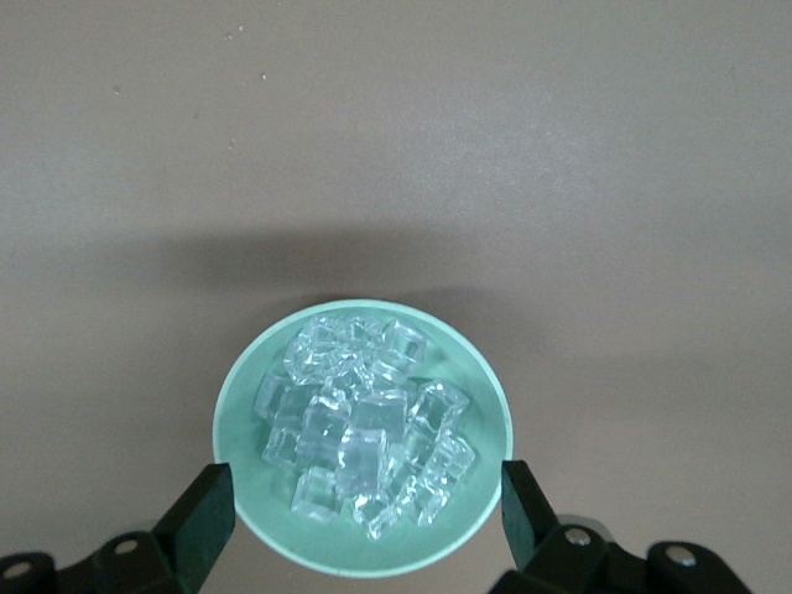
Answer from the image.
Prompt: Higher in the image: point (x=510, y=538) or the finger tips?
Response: In the image, the finger tips appear higher than point (x=510, y=538).

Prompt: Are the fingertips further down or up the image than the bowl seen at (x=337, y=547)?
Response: The fingertips are further up in the image.

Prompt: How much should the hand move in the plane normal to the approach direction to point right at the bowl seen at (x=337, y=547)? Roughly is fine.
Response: Go 2 cm to the left and 7 cm down.

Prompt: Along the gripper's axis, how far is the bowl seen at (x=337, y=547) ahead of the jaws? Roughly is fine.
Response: Approximately 7 cm.

